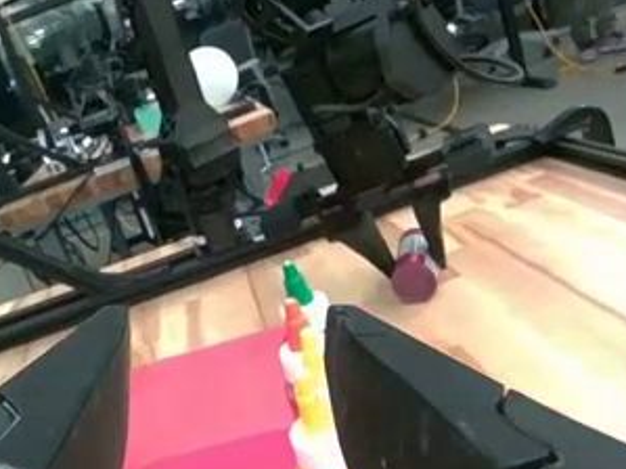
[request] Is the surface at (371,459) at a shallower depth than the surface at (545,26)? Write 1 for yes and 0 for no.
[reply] 1
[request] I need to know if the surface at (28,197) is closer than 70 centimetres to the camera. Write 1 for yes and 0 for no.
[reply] 0
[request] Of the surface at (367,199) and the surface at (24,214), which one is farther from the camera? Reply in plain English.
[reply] The surface at (24,214) is further away.
